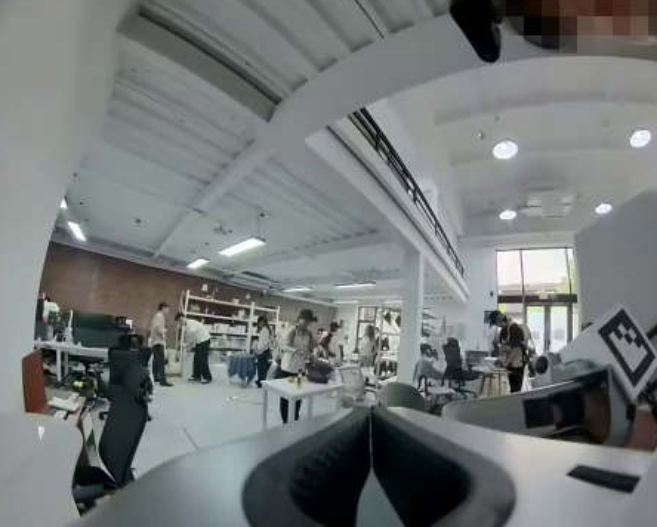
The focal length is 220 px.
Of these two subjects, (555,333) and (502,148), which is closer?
(502,148)

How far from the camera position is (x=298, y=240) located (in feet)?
12.464

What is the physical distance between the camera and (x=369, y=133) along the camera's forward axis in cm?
254.3

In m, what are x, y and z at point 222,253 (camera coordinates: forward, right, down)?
(3.556, -1.713, -0.185)

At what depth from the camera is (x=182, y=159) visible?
2.011 m

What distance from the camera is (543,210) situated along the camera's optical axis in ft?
15.234

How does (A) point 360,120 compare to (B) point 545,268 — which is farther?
(B) point 545,268

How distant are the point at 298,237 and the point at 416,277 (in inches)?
77.54

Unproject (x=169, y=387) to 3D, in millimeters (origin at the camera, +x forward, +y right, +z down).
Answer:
(3280, -2958, 2077)

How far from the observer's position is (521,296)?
5.394 metres

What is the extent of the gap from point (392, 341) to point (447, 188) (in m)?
4.436

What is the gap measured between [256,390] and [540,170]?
841.7cm

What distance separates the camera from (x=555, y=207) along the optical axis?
172.94 inches

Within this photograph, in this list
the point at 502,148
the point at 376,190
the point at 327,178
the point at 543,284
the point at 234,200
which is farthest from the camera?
the point at 543,284

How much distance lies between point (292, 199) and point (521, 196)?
21.931ft

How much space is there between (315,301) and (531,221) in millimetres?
6949

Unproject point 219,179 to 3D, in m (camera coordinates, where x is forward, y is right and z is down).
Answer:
(2.181, -1.100, -0.858)

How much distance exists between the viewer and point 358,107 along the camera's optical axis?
3.739ft

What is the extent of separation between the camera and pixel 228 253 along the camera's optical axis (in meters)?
3.537

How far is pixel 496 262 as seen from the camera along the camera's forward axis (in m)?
6.045

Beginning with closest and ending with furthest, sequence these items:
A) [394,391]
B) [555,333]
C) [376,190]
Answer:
[394,391], [376,190], [555,333]

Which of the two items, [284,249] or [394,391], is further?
[284,249]

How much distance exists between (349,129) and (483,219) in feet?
21.863
